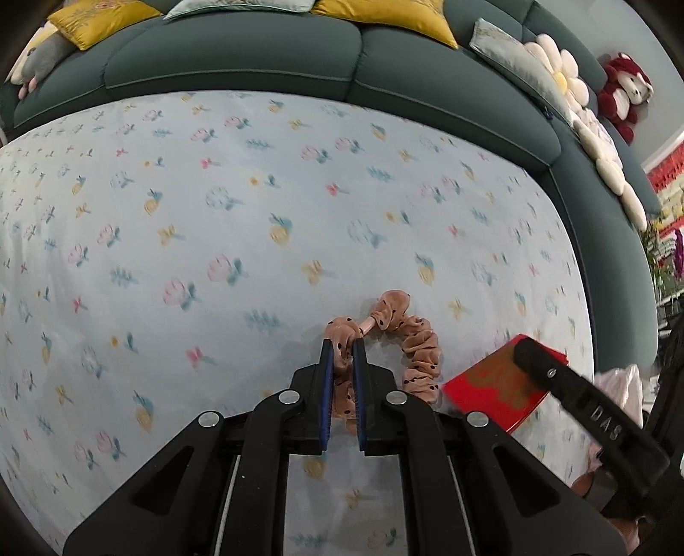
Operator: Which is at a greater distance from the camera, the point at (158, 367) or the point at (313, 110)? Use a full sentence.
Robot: Between the point at (158, 367) and the point at (313, 110), the object deeper in the scene is the point at (313, 110).
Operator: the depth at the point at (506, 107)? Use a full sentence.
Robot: The range from the camera to the point at (506, 107) is 0.513 m.
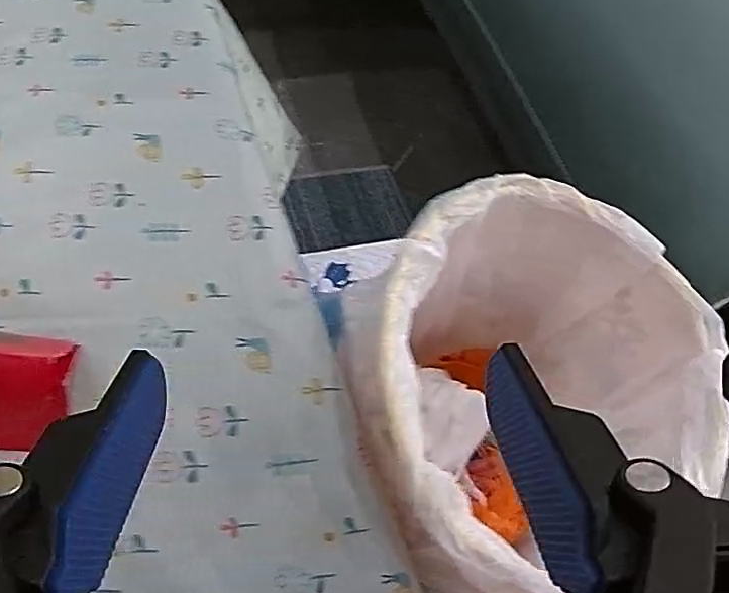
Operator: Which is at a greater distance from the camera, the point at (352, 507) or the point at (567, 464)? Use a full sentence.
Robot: Between the point at (352, 507) and the point at (567, 464), the object deeper in the scene is the point at (352, 507).
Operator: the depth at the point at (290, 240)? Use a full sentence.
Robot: The range from the camera to the point at (290, 240) is 0.348 m.
